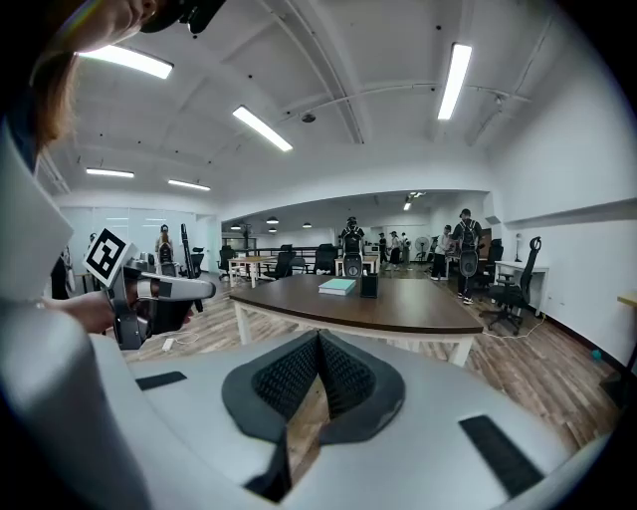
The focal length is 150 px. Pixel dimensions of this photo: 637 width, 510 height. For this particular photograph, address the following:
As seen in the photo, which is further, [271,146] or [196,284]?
[271,146]

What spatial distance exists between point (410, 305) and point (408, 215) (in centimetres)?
554.8

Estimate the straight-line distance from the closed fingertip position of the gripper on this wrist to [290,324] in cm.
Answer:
208.7

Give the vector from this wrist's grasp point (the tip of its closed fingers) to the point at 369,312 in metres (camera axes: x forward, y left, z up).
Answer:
(0.478, -0.217, -0.186)

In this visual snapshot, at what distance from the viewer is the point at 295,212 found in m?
5.43

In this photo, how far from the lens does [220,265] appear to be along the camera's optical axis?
4569mm

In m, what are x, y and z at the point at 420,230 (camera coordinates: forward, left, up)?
(4.922, -3.750, 0.892)

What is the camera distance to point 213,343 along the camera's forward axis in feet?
4.55

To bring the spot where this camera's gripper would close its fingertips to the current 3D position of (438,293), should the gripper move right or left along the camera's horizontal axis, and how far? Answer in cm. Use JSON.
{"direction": "right", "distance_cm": 69.5}

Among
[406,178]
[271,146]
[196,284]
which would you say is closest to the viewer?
[196,284]

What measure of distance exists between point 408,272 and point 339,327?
16.742ft

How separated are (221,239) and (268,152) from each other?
355.3 cm

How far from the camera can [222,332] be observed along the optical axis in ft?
5.38

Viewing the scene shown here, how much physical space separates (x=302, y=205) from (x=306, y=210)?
154.2 cm

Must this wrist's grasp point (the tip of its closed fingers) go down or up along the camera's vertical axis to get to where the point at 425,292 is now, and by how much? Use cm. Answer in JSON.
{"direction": "down", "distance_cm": 16.8}

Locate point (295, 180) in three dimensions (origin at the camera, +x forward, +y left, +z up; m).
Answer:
(3.715, 0.639, 1.956)

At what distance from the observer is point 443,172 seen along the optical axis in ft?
7.61

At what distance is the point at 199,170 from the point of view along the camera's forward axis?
3.72m

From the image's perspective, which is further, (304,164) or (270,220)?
(270,220)

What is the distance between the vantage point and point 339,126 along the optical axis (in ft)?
8.41

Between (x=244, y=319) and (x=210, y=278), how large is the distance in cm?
507.1

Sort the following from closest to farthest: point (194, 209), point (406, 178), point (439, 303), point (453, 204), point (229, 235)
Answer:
point (439, 303) < point (406, 178) < point (453, 204) < point (194, 209) < point (229, 235)

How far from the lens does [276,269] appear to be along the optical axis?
349.2 centimetres

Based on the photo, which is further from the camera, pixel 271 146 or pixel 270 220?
pixel 270 220

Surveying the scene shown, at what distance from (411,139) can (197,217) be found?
7030 millimetres

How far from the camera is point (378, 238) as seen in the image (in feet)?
17.94

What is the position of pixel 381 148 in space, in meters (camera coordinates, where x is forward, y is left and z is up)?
(2.800, -1.389, 2.355)
